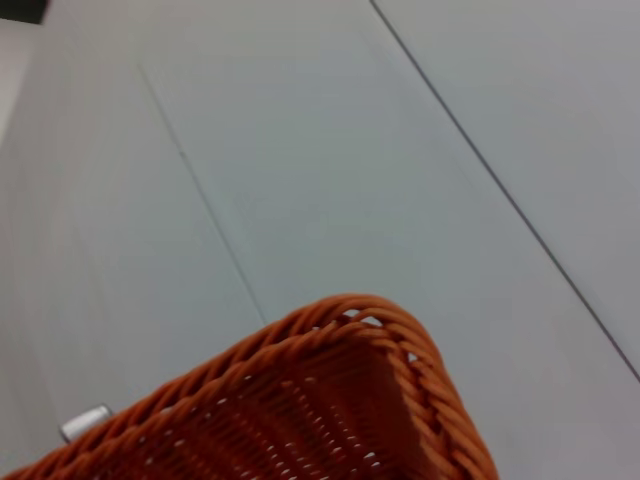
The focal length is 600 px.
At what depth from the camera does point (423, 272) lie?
619 mm

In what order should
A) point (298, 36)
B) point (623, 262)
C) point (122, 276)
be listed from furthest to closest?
1. point (122, 276)
2. point (298, 36)
3. point (623, 262)

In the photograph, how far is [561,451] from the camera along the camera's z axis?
0.53 metres

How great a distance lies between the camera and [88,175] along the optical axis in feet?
3.54

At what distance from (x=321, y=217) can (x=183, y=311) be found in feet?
1.01

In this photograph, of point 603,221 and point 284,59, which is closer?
point 603,221

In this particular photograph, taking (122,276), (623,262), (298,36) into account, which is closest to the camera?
(623,262)

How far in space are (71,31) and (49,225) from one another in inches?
14.46

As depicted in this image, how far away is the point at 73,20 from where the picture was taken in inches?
43.73

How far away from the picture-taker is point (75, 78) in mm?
1106

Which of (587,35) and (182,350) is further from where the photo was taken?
(182,350)

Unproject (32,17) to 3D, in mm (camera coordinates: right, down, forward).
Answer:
(-730, -556, 1515)

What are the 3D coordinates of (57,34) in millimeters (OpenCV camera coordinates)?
(-509, -392, 1156)

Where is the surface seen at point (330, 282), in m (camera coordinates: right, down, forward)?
(0.004, 0.048, 0.701)

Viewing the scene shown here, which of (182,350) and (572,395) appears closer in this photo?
(572,395)

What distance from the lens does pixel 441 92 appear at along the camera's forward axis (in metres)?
0.60

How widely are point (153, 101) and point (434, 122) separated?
20.06 inches

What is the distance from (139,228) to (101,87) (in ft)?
0.88

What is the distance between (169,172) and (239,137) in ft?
0.54

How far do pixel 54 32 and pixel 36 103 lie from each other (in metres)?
0.15

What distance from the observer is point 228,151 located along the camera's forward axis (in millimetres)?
818

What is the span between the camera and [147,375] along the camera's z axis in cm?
96.5

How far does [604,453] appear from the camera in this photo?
50.7 centimetres
